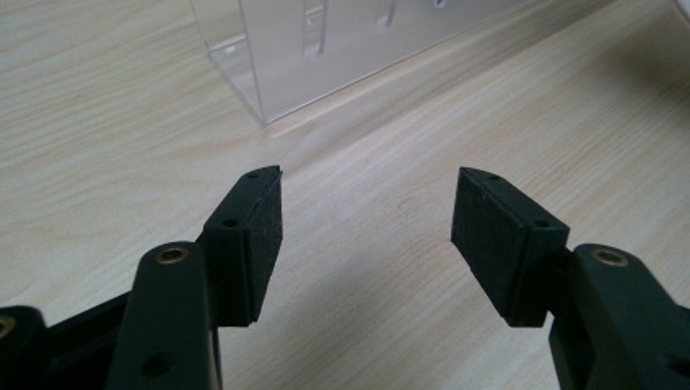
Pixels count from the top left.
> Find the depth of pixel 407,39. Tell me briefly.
Around 18.6 centimeters.
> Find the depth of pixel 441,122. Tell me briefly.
Around 18.0 centimeters.
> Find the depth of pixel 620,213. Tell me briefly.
Around 15.9 centimeters.
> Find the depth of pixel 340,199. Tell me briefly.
Around 15.5 centimeters.
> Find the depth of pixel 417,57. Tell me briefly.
Around 20.2 centimeters.
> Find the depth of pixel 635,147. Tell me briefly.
Around 17.9 centimeters.
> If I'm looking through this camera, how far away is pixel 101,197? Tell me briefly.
About 14.8 centimeters from the camera.
